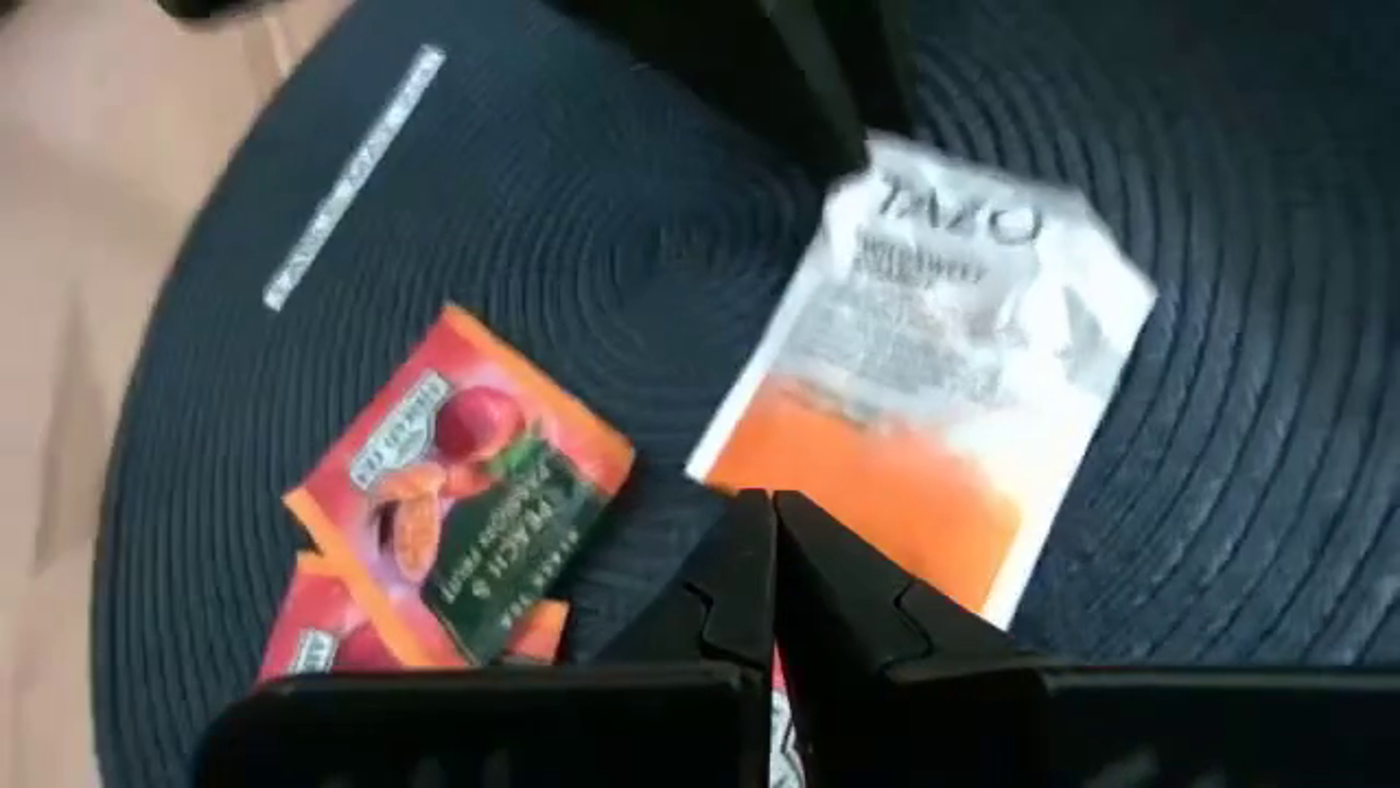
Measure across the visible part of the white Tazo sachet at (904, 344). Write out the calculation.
Actual size: about 6.1 cm
Edges: (790, 289), (1091, 435)
Apparent size = sqrt((1091 - 790)^2 + (435 - 289)^2) = 335 px
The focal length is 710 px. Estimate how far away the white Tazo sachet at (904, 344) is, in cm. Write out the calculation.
Depth = focal length * actual size / apparent size = 710 * 6.1 / 335 = 12.9 cm
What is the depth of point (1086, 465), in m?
0.118
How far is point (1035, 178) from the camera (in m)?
0.140
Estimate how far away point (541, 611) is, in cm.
14.0
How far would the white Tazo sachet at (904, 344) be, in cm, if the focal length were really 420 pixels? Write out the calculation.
Depth = focal length * actual size / apparent size = 420 * 6.1 / 335 = 7.6 cm
